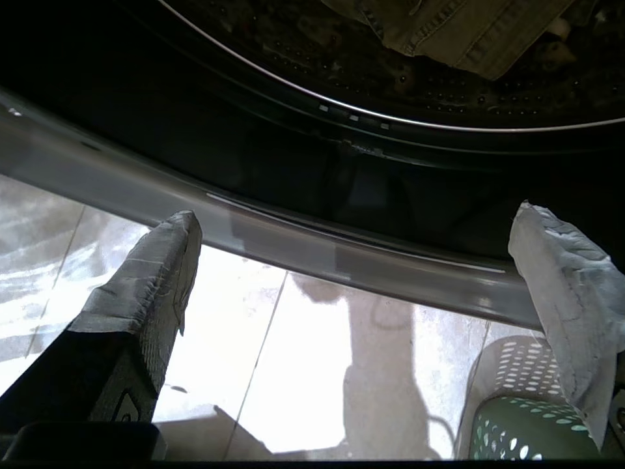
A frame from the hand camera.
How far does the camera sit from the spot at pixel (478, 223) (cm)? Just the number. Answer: 29.7
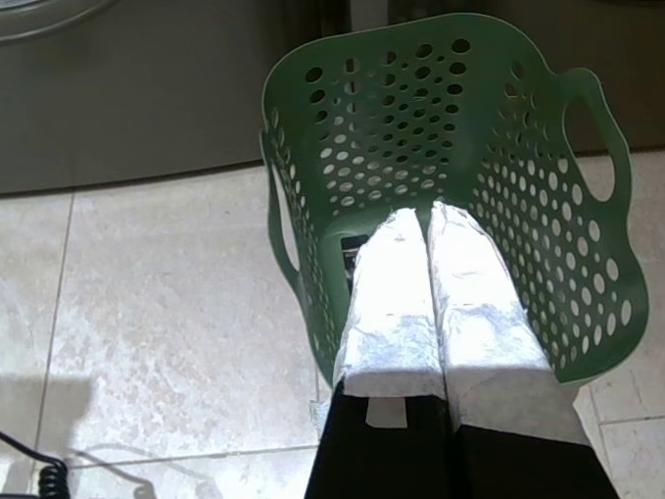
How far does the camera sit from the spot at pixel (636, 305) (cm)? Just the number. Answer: 48.4
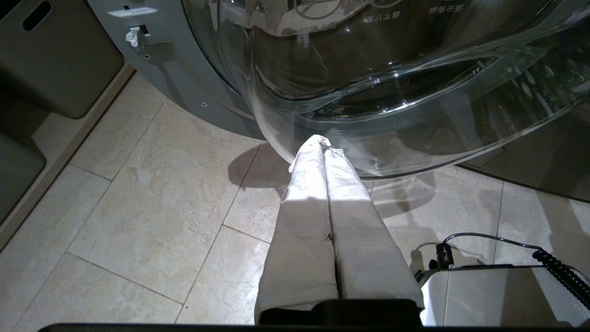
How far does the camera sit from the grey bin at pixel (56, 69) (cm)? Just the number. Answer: 72.8
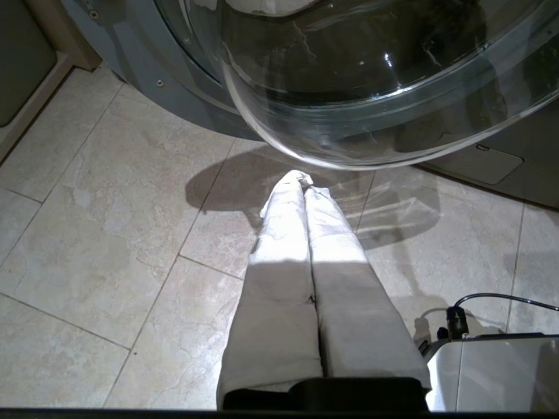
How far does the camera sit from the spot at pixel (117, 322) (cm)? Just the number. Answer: 73.4
